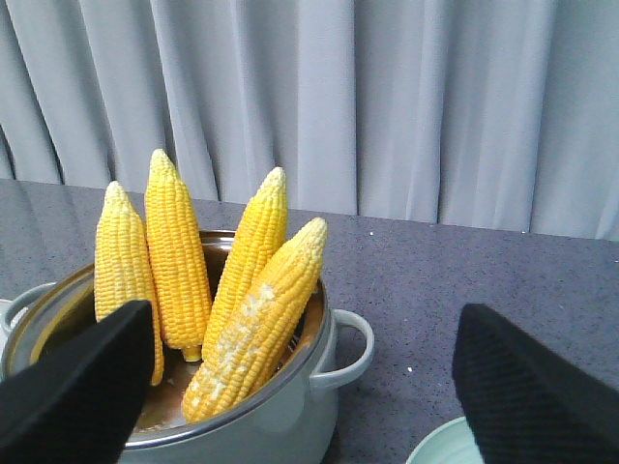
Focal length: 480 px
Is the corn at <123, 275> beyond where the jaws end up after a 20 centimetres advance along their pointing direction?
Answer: yes
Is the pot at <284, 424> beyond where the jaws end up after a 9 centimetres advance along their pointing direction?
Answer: yes
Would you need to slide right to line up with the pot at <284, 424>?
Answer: no
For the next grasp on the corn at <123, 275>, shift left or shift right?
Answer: left
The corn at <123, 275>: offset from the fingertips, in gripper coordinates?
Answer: left 15.1 centimetres, down 11.7 centimetres and forward 25.4 centimetres
